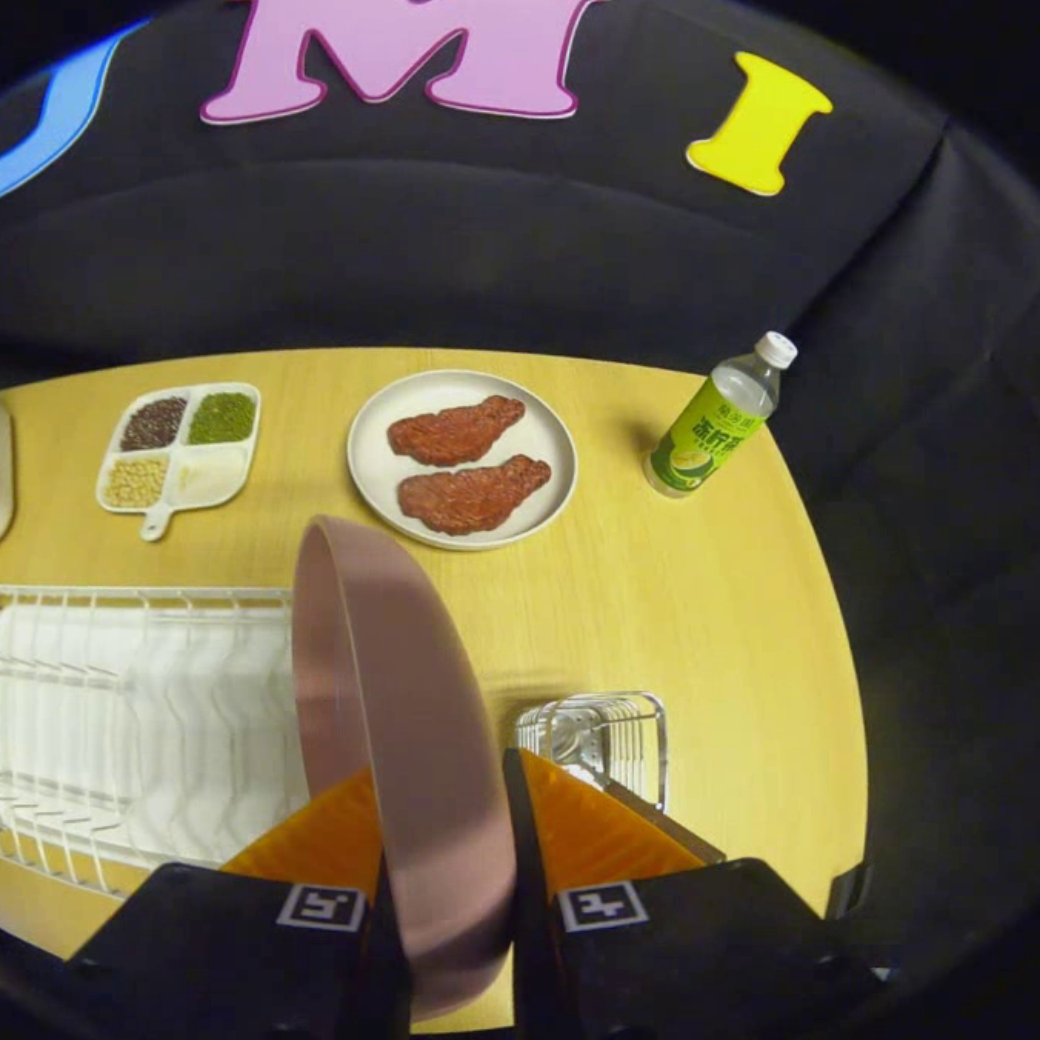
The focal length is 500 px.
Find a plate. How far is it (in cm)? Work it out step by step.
Position in the image: (433, 390)
Edge pixels: (348, 460), (576, 460)
Size in pixels = 576 - 348 = 228 px
True size ≈ 20.3 cm
Depth = focal length * true size / size in pixels = 500 * 20.3 / 228 = 44.5 cm
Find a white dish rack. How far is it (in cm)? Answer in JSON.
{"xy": [111, 690], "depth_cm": 30.4}
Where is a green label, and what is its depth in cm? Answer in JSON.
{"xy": [706, 433], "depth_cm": 37.9}
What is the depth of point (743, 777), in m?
0.345
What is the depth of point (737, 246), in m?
0.459
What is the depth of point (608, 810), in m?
0.099
